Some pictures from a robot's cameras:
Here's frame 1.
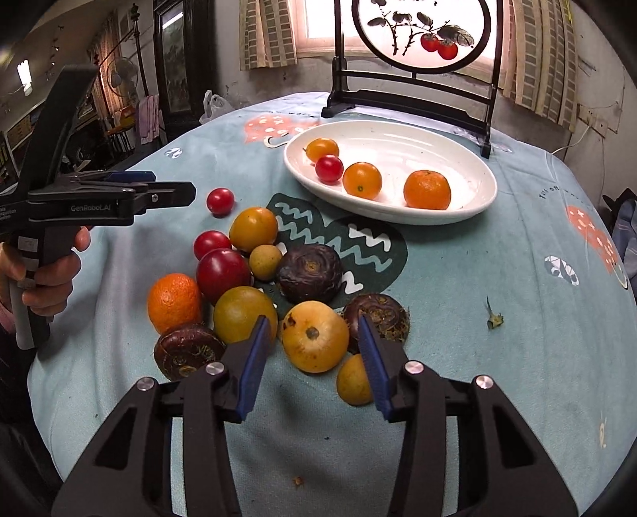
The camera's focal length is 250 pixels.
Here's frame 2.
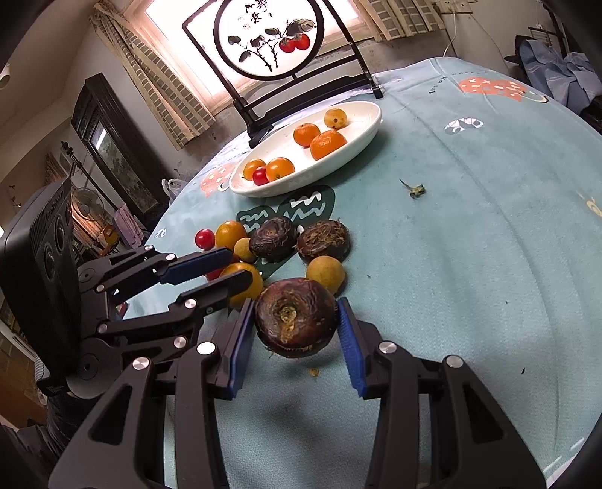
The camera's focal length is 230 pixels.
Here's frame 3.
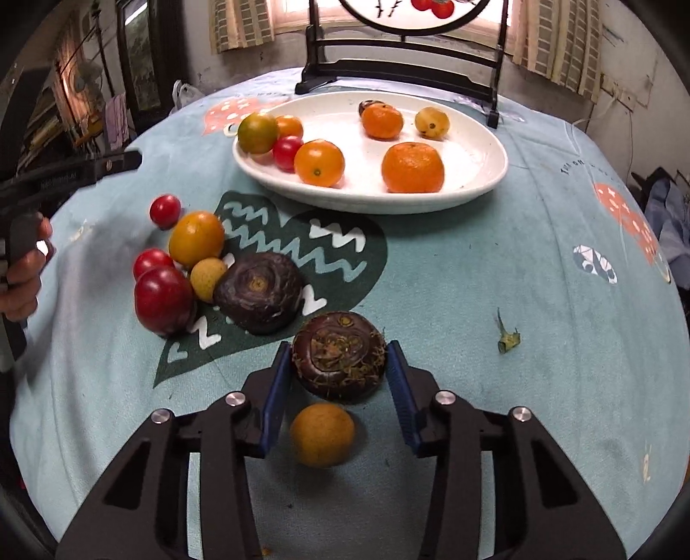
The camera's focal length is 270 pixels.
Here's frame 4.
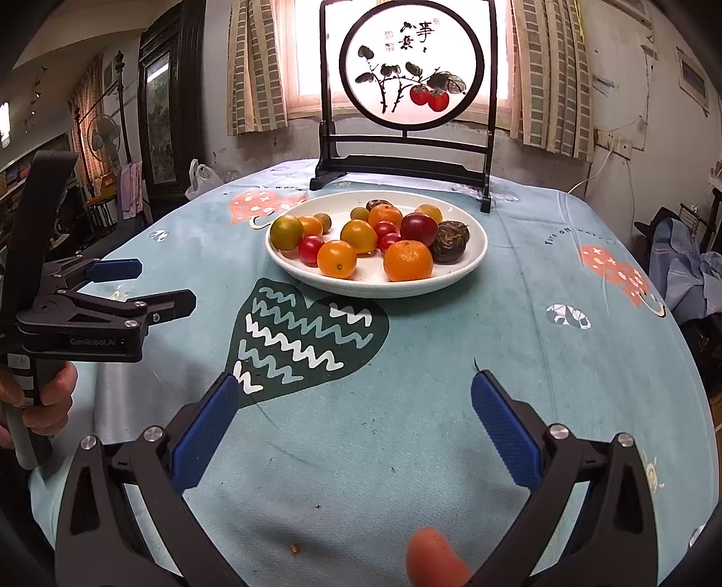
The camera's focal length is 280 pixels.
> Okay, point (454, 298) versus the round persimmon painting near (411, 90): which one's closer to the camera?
point (454, 298)
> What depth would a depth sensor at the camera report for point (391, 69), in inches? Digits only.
16.2
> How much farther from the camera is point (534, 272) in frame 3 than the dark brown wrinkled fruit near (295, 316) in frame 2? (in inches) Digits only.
1.7
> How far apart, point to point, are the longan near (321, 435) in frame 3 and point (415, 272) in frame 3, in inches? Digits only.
4.2
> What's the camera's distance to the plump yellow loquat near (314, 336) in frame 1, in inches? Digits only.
4.6
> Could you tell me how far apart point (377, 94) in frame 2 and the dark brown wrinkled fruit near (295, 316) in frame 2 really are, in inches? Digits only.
19.9
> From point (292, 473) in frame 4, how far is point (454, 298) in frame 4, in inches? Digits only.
8.1
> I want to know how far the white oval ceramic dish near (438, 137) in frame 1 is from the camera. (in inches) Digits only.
12.0
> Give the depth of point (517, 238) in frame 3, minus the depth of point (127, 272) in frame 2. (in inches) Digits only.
1.2
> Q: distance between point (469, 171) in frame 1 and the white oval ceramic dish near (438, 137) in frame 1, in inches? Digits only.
3.3
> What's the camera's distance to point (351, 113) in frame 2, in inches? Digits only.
13.5
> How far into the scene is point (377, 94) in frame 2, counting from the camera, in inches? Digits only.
16.1
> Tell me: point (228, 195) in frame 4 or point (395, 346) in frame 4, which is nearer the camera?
point (395, 346) in frame 4
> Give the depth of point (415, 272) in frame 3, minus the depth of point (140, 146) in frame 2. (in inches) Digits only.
-44.6
